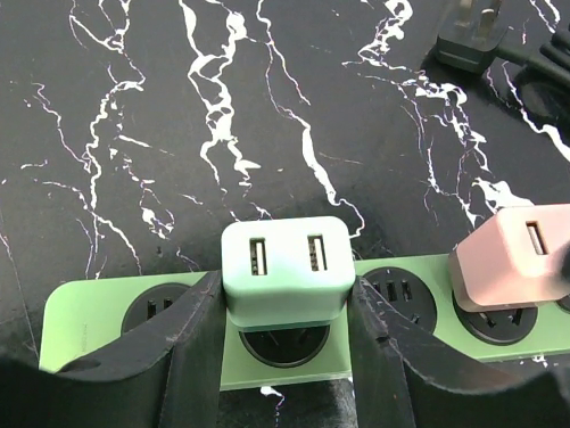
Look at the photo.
**For this image, determine the depth of the spot at (157, 191).
Options: 23 cm | 50 cm**
23 cm

**Depth of the spot at (344, 140) from the viewer?
Options: 12 cm | 103 cm | 51 cm | 25 cm**
25 cm

**Which one is farther, camera-wise: the spot at (92, 425) or the spot at (167, 354)?
Options: the spot at (167, 354) | the spot at (92, 425)**
the spot at (167, 354)

